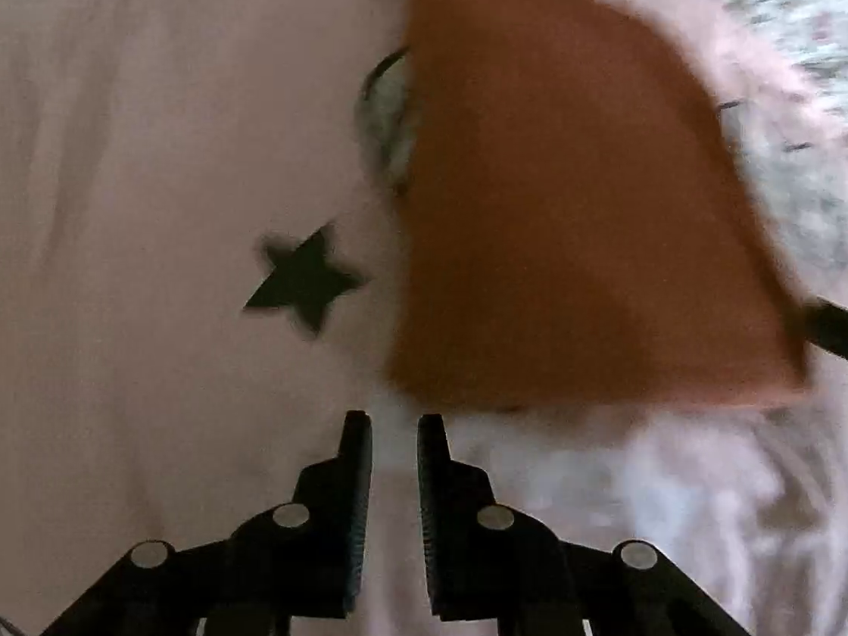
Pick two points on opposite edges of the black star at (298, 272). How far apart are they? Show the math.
Actual span ≈ 3.2 cm
Edge pixels: (265, 260), (349, 291)
Span in pixels = √((349 - 265)² + (291 - 260)²) = 90 px
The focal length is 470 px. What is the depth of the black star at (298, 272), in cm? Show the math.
Distance from the camera = focal length × actual span / span in pixels = 470 × 3.2 / 90 = 16.7 cm
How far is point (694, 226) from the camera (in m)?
0.184
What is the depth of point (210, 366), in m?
0.142
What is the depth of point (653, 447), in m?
0.173
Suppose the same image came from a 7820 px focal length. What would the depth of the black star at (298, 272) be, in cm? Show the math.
Distance from the camera = focal length × actual span / span in pixels = 7820 × 3.2 / 90 = 278.0 cm
